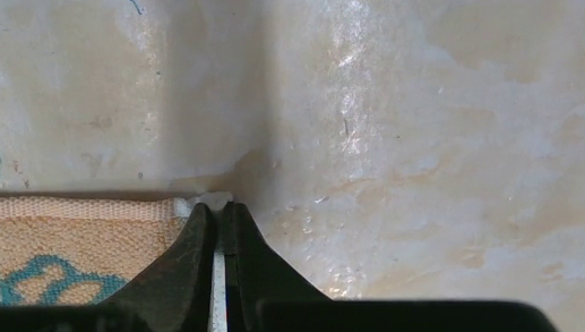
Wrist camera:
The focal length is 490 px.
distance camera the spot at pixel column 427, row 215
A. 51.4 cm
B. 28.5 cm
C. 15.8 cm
C
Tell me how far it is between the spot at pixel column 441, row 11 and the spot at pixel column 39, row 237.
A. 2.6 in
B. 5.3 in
B
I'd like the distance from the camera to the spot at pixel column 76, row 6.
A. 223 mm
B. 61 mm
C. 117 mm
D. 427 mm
C
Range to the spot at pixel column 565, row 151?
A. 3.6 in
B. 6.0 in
B
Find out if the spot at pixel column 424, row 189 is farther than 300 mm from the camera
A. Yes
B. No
B
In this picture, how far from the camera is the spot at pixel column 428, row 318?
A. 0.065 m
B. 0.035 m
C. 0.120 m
B
